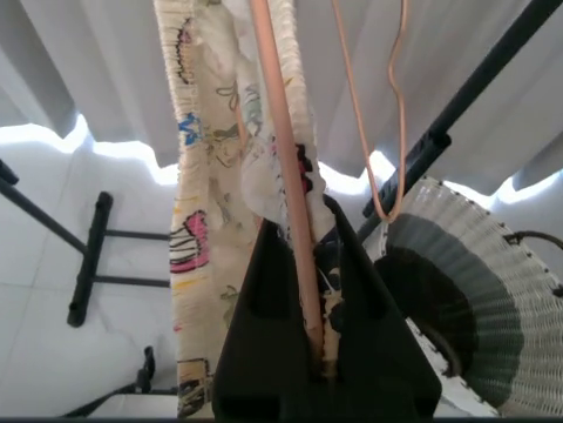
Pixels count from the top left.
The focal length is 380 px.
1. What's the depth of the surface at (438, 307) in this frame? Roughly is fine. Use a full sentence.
The camera is separated from the surface at (438, 307) by 106 cm.
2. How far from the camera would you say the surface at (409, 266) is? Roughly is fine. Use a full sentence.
The surface at (409, 266) sits 105 cm from the camera.
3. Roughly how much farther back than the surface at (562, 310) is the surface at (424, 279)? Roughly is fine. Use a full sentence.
From the viewpoint, the surface at (424, 279) is farther than the surface at (562, 310) by approximately 30 cm.
